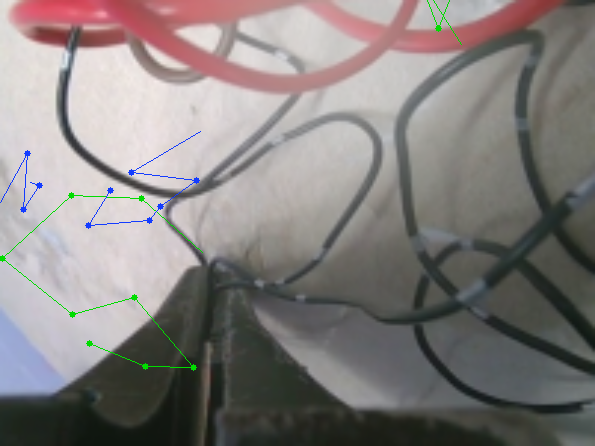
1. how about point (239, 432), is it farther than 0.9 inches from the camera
yes
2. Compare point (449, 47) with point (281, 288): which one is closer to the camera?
point (449, 47)
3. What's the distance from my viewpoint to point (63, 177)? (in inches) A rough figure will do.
7 inches
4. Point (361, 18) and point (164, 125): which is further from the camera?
point (164, 125)
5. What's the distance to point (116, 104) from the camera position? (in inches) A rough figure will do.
6 inches
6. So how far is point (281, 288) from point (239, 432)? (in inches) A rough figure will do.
4 inches
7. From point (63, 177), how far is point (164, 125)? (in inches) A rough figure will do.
3 inches
